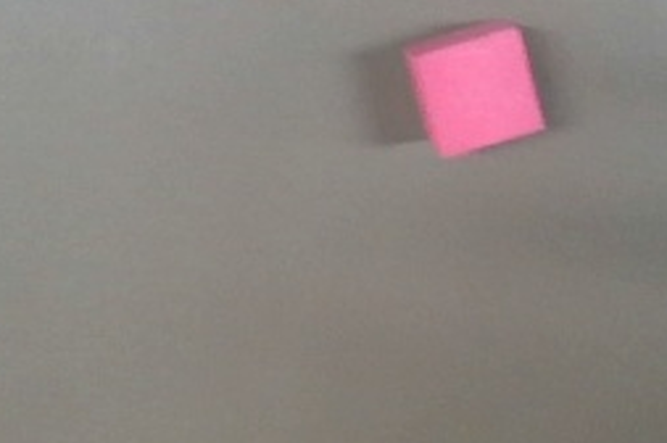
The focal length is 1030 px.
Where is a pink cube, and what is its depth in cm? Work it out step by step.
Location: (475, 85)
Edges: (459, 29), (492, 144)
Apparent span = √((492 - 459)² + (144 - 29)²) = 120 px
Physical span ≈ 6.6 cm
Depth = focal length × physical span / apparent span = 1030 × 6.6 / 120 = 56.6 cm
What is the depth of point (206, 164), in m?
0.62
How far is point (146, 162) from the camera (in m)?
0.62
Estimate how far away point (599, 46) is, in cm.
61.9
